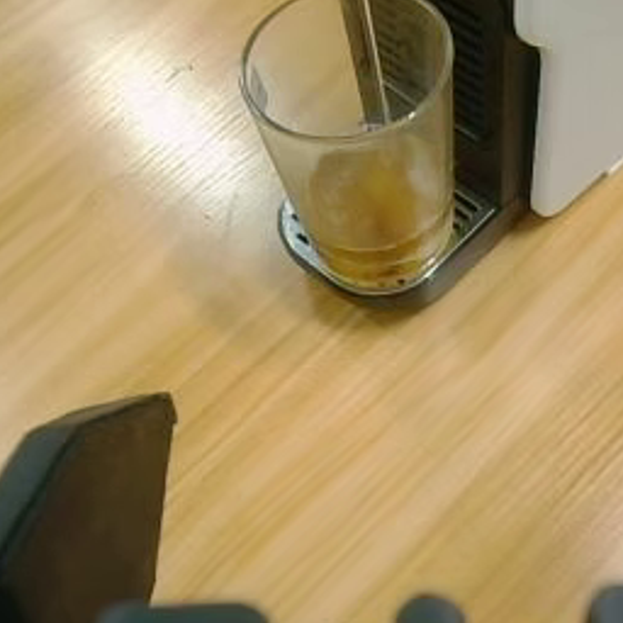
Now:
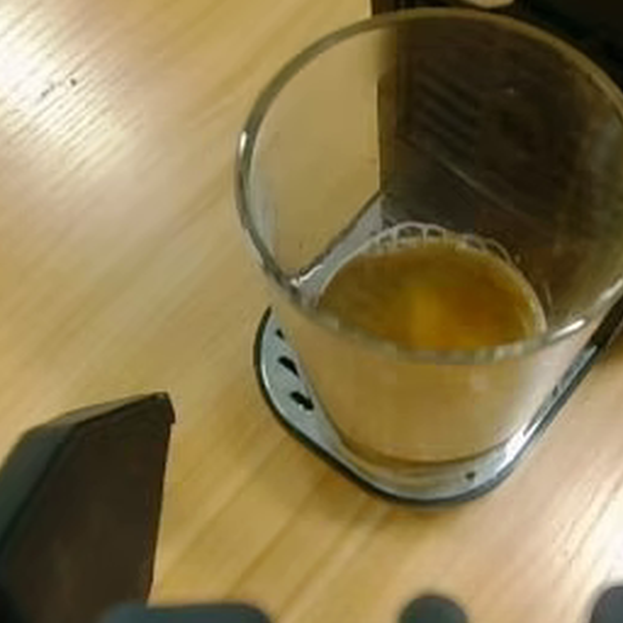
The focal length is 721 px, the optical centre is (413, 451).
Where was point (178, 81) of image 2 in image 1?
hidden
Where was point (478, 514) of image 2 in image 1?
[417, 326]
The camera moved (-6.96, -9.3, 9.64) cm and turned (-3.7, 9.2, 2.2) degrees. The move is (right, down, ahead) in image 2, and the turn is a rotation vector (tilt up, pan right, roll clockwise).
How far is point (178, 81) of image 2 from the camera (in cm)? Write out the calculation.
Match in image 1: hidden, so can't triangulate
Depth ≈ 25.4 cm
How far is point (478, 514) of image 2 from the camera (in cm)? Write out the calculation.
Match in image 1: (417, 326)
Lens distortion: small
Corrected for the turn = (417, 326) rotated by (3.7, -9.2, -2.2) degrees = (294, 278)
Disparity in y = 278 − 514 = -236 px
Pixels from centre = 278 − 451 = -173 px
Depth = (focal length × move down − pixels from centre × move ahead) ÷ disparity = (721 × (-9.3) − (-173) × 9.64) ÷ (-236) = (-6705.3 − (-1667.72)) ÷ (-236) = -5037.58 ÷ (-236) = 21.3 cm
